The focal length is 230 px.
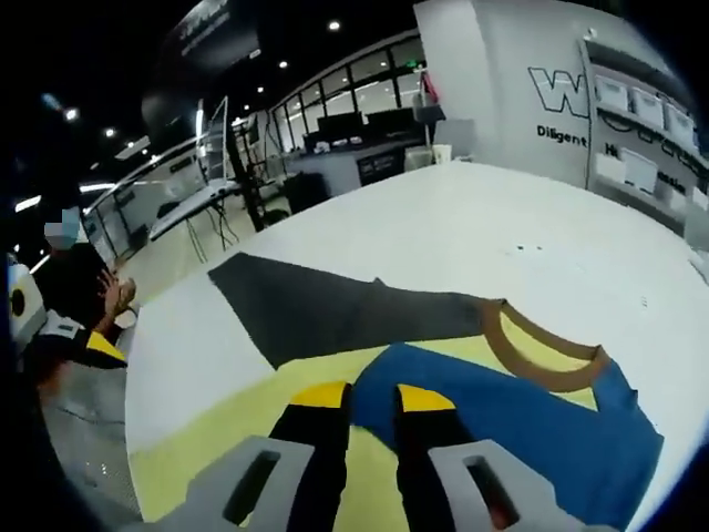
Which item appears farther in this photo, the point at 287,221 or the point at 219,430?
the point at 287,221

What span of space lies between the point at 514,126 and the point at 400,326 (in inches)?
99.44

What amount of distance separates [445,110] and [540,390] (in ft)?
8.522

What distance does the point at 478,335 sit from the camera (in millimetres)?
190

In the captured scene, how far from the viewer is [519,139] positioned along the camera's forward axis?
1.662m

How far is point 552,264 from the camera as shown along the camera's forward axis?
0.814 ft

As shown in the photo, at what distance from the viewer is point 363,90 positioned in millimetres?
3190

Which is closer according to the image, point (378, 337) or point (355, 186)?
point (378, 337)

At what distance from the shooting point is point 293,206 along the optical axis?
262.6 cm

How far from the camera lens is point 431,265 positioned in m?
0.290

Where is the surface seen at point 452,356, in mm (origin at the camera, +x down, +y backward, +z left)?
(65, -179, -71)

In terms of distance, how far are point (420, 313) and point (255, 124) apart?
10.044ft

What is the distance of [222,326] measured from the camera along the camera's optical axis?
25.7 centimetres

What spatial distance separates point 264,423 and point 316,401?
117 mm

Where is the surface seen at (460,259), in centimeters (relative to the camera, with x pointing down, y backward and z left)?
(-2.4, -29.1, -12.1)

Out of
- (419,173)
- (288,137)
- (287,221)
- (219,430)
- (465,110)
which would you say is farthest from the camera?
(288,137)

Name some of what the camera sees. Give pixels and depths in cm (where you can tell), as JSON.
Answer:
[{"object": "brown collar", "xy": [543, 360], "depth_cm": 15.0}, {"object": "dark grey strip", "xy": [332, 310], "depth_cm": 25.0}, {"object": "seated person", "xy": [67, 299]}]

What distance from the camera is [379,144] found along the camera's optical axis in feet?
6.513
